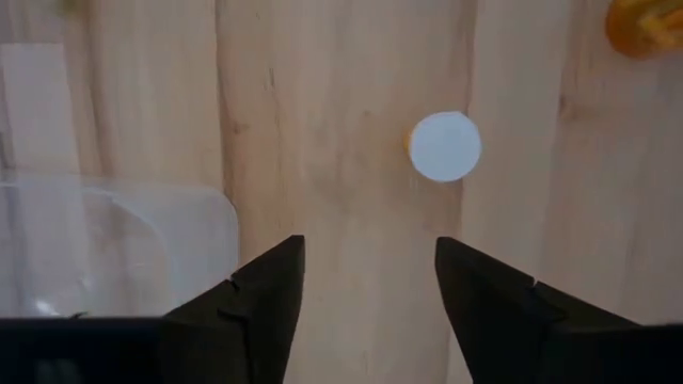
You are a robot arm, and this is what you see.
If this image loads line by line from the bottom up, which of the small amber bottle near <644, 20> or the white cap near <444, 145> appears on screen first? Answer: the white cap
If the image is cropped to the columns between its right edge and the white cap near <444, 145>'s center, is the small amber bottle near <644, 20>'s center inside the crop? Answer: yes
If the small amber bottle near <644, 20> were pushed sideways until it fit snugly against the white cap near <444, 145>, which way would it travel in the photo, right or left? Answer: left
